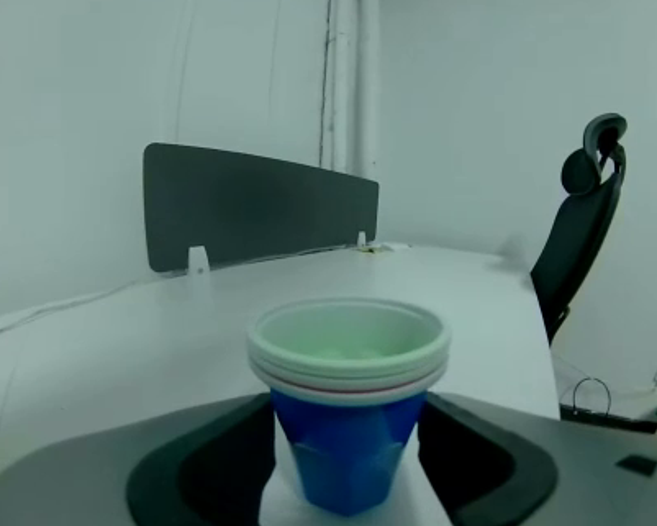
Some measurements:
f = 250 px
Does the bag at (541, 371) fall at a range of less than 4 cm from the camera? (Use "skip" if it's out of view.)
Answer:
skip
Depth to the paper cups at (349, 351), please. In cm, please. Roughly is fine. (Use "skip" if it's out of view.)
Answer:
10 cm
